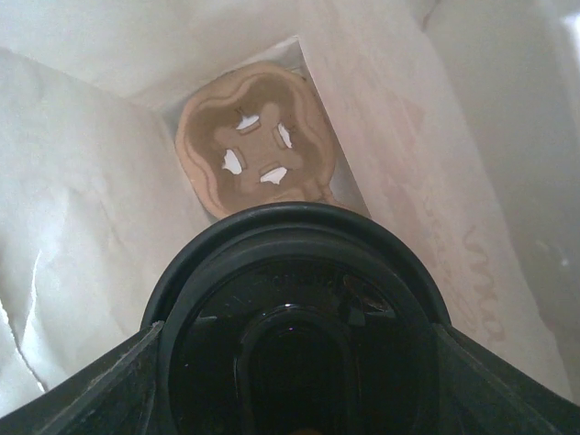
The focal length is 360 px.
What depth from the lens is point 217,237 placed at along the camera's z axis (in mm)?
99

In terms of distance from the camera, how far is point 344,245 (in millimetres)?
87

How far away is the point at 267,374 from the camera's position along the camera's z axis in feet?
0.287

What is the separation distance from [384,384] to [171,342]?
53mm

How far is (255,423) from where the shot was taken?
0.087 m

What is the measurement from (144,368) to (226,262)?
3.2 centimetres

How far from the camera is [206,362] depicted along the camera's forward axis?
0.087 metres

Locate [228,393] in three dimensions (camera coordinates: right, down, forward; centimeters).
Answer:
(-1.5, 4.3, 8.7)

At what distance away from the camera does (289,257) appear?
87 mm

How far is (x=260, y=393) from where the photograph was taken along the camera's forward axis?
8.7 cm

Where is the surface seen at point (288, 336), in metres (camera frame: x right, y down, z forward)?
(0.000, 0.029, 0.087)

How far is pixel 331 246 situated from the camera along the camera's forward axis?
3.41 inches

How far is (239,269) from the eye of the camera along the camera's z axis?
8.7 cm

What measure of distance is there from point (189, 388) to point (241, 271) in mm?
31

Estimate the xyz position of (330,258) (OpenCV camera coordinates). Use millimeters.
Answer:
(10, 10, 87)

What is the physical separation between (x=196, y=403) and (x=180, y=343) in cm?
1.5

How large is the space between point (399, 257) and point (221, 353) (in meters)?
0.054

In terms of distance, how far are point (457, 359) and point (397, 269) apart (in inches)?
1.15
